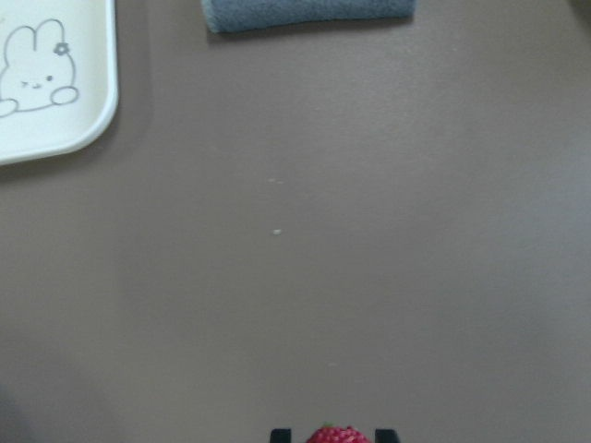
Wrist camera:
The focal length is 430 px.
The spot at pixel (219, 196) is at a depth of 23.7 cm.
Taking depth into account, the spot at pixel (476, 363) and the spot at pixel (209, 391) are 13.2 cm apart.
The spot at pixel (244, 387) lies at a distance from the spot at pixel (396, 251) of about 10.3 cm.
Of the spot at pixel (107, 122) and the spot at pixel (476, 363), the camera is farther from the spot at pixel (107, 122).
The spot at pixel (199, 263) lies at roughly 23.0 cm from the camera.
